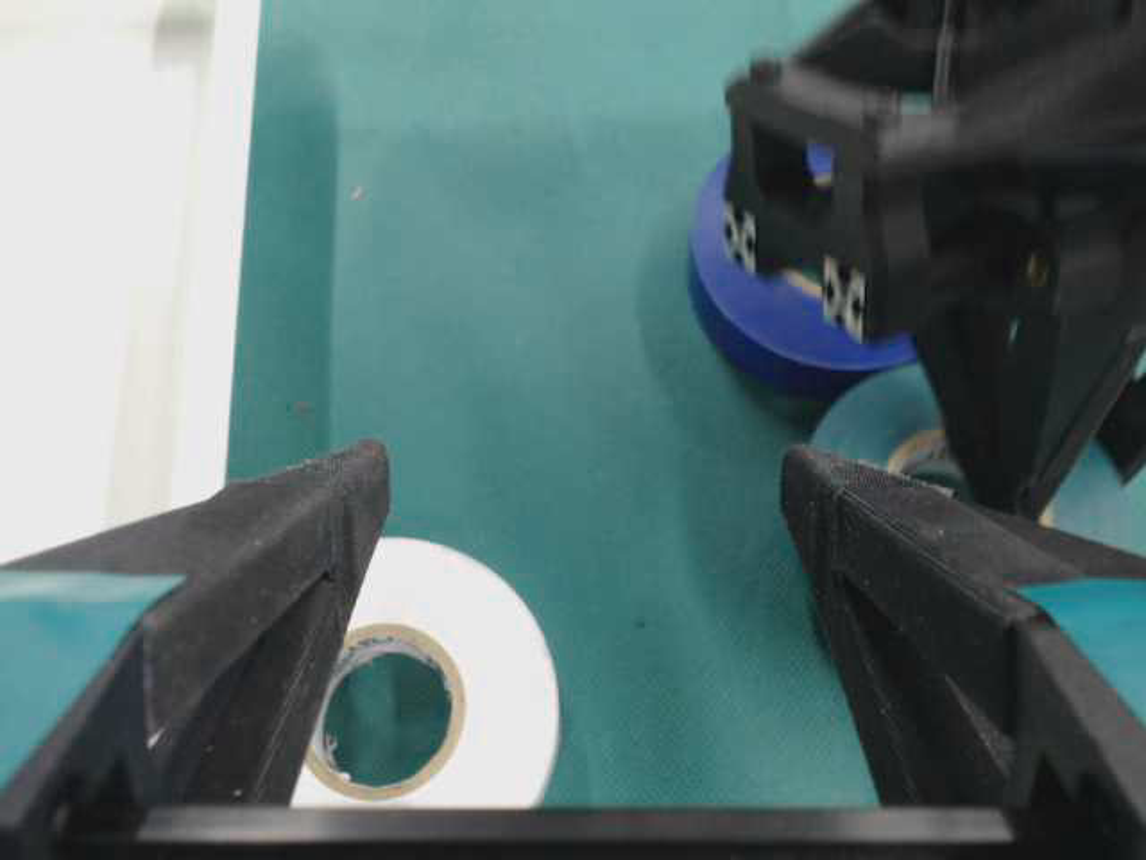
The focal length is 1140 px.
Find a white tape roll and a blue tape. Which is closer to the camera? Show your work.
White tape roll: pixel (432, 601), depth ≈ 25.0 cm
Blue tape: pixel (765, 323), depth ≈ 27.8 cm
Comparison: 25.0 < 27.8
Closer: white tape roll
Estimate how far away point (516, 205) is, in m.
0.31
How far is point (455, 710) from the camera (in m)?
0.24
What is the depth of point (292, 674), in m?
0.14
